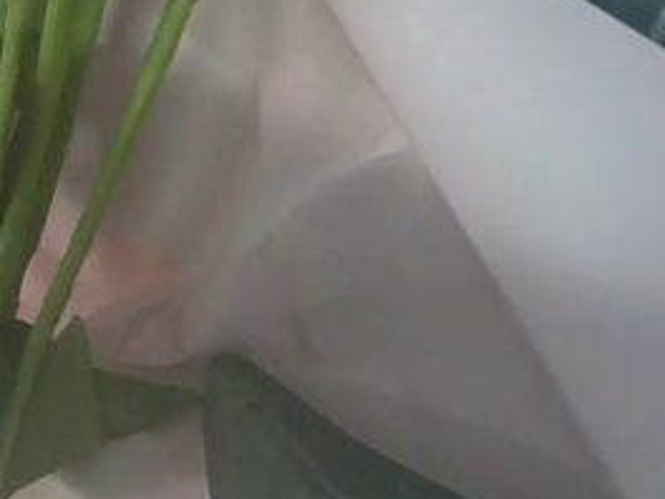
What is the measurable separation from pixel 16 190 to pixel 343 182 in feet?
0.132

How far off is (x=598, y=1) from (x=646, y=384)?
0.040 meters

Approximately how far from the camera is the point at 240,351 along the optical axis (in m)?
0.147

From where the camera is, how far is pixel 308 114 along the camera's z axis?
0.140m

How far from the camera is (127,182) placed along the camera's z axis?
14.4 cm

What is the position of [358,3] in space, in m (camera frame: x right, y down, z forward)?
(0.002, -0.029, 0.134)

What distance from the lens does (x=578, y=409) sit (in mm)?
130

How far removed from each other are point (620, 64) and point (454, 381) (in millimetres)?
40

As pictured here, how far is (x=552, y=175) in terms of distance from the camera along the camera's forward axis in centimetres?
12.7

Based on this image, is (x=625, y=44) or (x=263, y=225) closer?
(x=625, y=44)

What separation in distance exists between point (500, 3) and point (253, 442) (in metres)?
0.055

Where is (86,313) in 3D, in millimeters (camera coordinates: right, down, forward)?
(-33, 9, 146)

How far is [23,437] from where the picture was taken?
0.139m

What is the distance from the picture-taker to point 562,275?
128 mm

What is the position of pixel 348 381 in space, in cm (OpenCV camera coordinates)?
(0.1, 1.7, 14.3)

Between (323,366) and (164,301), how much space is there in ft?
0.074

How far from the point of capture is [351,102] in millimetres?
137

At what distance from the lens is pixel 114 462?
5.92 inches
